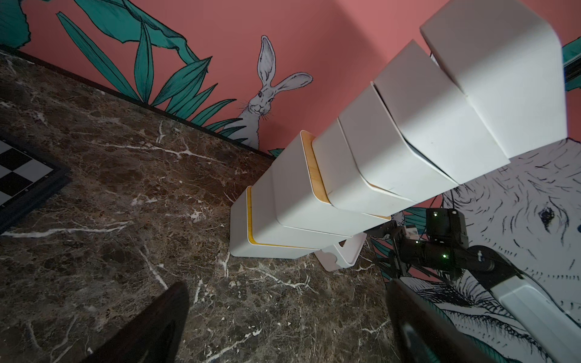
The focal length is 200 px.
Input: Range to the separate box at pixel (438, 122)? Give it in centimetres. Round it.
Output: 22 centimetres
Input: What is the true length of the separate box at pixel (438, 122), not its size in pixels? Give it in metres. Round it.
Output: 0.19 metres
